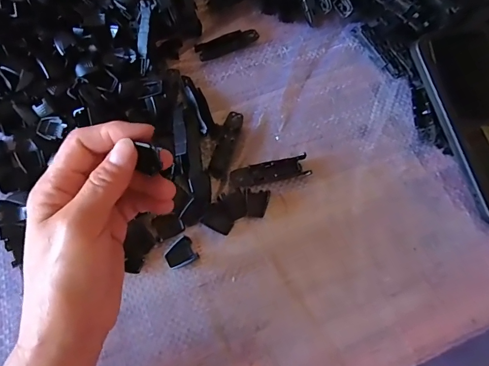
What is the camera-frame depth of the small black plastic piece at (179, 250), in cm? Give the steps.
Opposite edges: (164, 257), (192, 243)
Real span across the line of sight ≈ 2.3 cm
Apparent span = √((192 − 164)² + (257 − 243)²) = 31 px
Focal length ≈ 380 px
Distance from the camera = focal length × real span / apparent span = 380 × 2.3 / 31 = 28.2 cm
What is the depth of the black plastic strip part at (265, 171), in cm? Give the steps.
Opposite edges: (229, 181), (302, 165)
Real span across the line of sight ≈ 6.2 cm
Apparent span = √((302 − 229)² + (181 − 165)²) = 75 px
Distance from the camera = focal length × real span / apparent span = 380 × 6.2 / 75 = 31.4 cm
